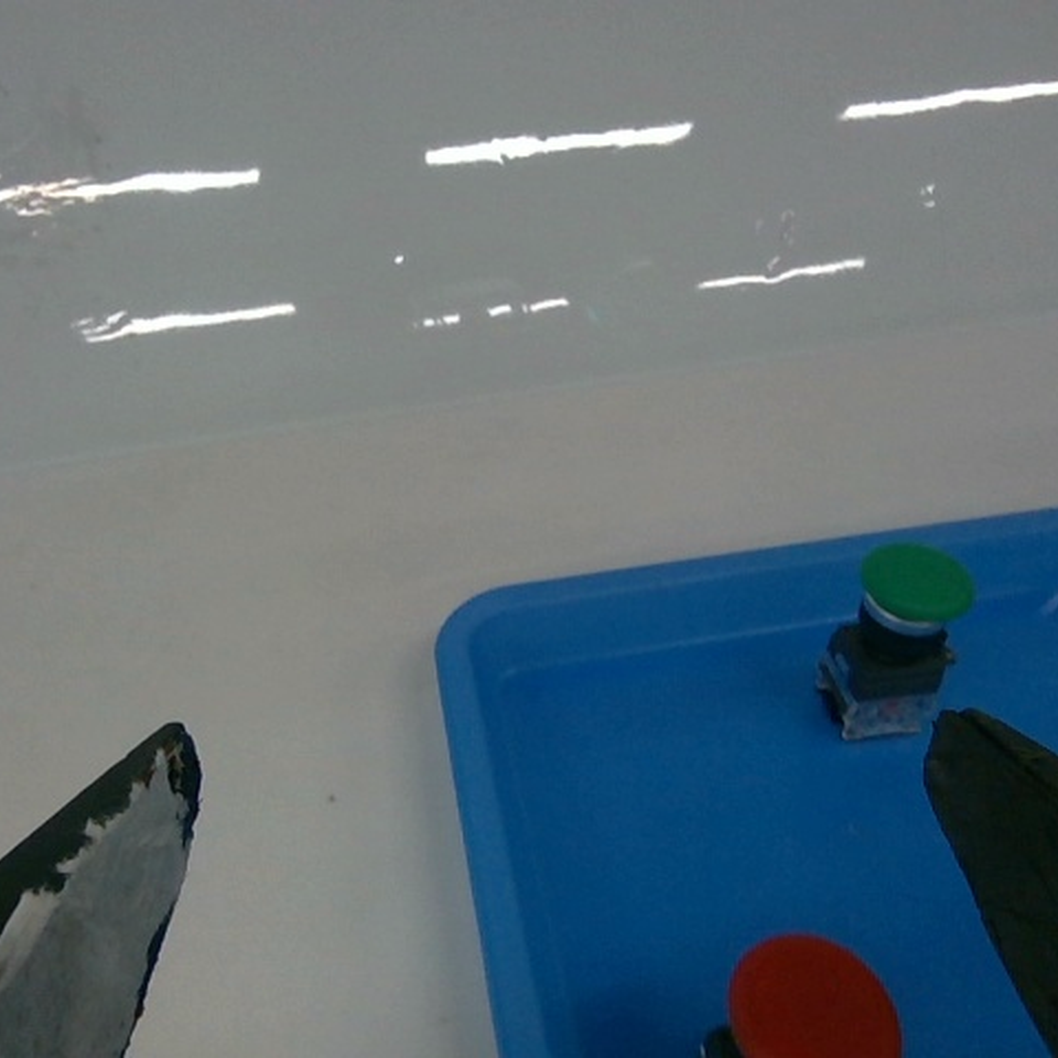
Query: If a hook dragged the round red-capped push button located at x=805, y=997 horizontally until it lined up with the picture's centre, would it move left or right?
Result: Left.
Query: Suppose one were moved onto the camera's line of sight to the other, both keeping their distances. Which of the green button located at x=918, y=583 or the round red-capped push button located at x=805, y=997 would do the blocking?
Result: The round red-capped push button.
Query: Suppose the lens is sharp at the distance of the round red-capped push button located at x=805, y=997. Is the green button located at x=918, y=583 blurry from being in front of the focus or behind the focus?
Result: Behind the focus.
Query: If the robot turned its wrist camera as little as possible so that the green button located at x=918, y=583 just slipped out of view, would it turn left or right?
Result: Left.
